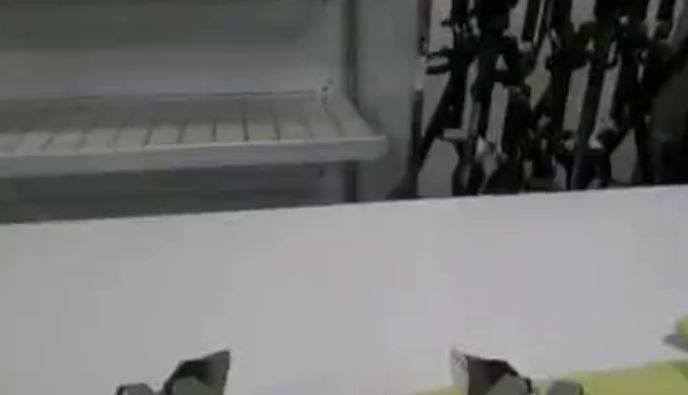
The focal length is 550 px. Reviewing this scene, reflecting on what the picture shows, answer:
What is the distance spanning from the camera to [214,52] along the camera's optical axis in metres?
1.232

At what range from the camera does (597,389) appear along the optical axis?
307 mm

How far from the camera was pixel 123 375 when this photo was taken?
303 millimetres

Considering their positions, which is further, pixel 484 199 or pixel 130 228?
pixel 484 199

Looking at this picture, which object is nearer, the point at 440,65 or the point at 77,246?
the point at 77,246

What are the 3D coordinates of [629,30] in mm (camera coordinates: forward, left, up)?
(1195, -590, 344)

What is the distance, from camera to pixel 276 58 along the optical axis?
4.156 ft

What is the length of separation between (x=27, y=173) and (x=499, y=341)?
820mm

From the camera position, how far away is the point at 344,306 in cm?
37.8

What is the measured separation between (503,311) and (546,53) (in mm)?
904

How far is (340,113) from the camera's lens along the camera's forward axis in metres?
1.135

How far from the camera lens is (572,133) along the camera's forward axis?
4.051 ft

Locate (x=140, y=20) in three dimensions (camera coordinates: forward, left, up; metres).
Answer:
(1.174, 0.441, 0.380)

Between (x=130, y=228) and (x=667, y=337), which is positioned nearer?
(x=667, y=337)

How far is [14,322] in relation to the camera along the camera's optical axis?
0.344 m

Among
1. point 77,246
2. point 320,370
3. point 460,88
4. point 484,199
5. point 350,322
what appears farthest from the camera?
point 460,88

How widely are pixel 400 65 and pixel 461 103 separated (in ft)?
1.029

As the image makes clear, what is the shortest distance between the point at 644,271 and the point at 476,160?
695 millimetres

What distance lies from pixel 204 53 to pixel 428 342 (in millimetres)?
1044

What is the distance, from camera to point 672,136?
1.379 meters

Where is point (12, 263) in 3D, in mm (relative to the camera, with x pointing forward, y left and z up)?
(419, 267, -52)

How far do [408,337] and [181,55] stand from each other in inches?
40.98

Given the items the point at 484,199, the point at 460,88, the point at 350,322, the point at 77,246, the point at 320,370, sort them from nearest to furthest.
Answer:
the point at 320,370 → the point at 350,322 → the point at 77,246 → the point at 484,199 → the point at 460,88
